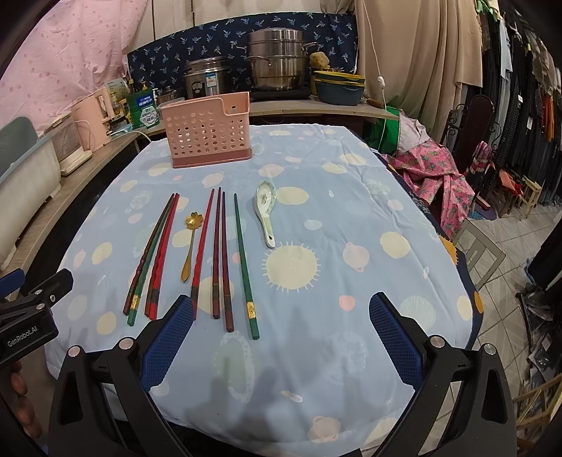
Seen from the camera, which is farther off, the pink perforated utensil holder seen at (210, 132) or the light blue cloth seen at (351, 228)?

The pink perforated utensil holder.

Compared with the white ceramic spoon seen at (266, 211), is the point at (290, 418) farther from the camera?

No.

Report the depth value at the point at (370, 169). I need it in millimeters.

410 millimeters.

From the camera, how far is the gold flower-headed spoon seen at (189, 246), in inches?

10.9 inches.

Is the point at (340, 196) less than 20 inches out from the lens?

Yes.

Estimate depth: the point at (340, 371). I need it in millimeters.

167 millimeters.

